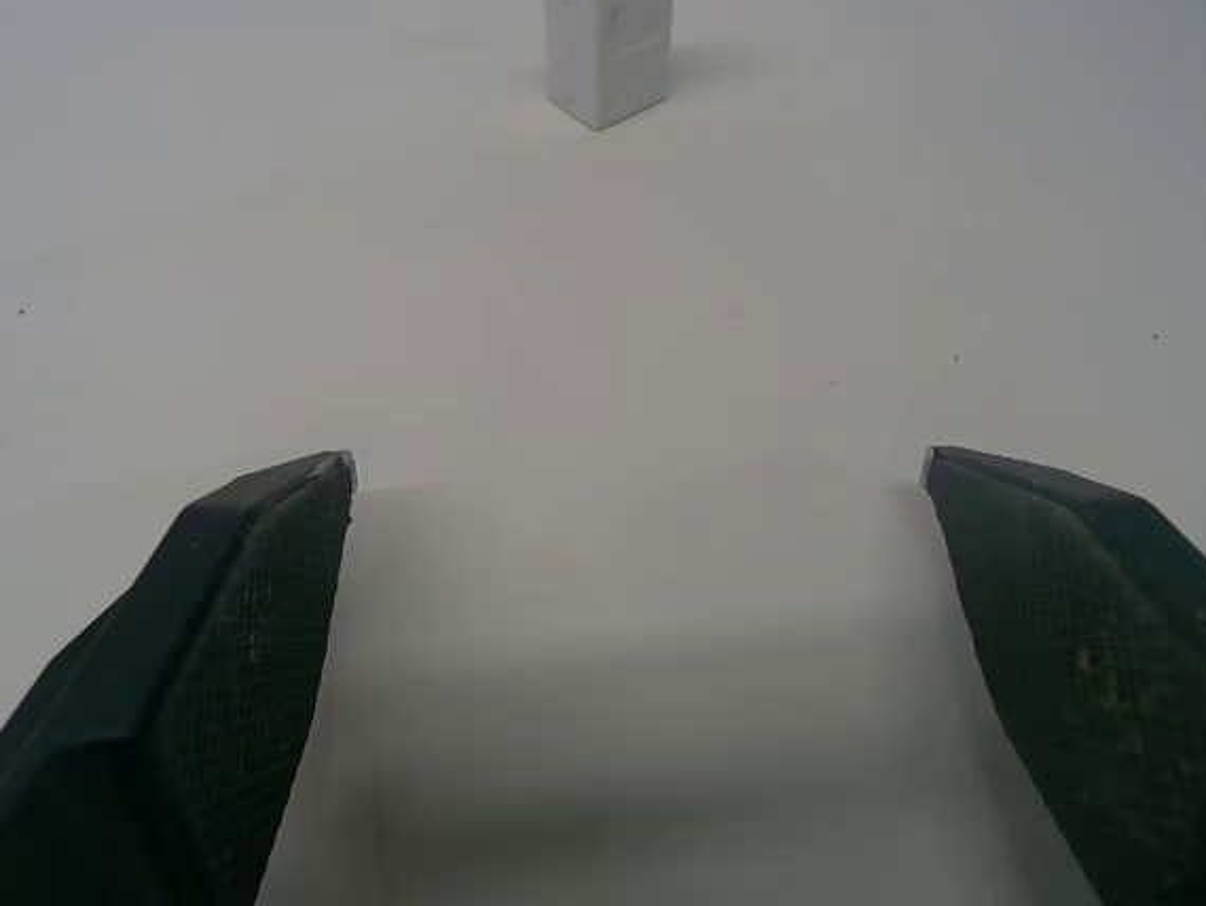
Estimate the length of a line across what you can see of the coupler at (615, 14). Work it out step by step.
True size ≈ 2.7 cm
Edges: (544, 14), (671, 14)
Size in the image = 671 − 544 = 127 px
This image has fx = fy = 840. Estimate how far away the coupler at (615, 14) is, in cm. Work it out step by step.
Distance = focal length × true size ÷ size in the image = 840 × 2.7 ÷ 127 = 17.9 cm
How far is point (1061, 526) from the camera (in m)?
0.074
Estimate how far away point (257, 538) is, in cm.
7.2
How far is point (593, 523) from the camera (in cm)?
11.6
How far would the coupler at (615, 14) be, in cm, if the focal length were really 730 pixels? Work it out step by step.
Distance = focal length × true size ÷ size in the image = 730 × 2.7 ÷ 127 = 15.5 cm
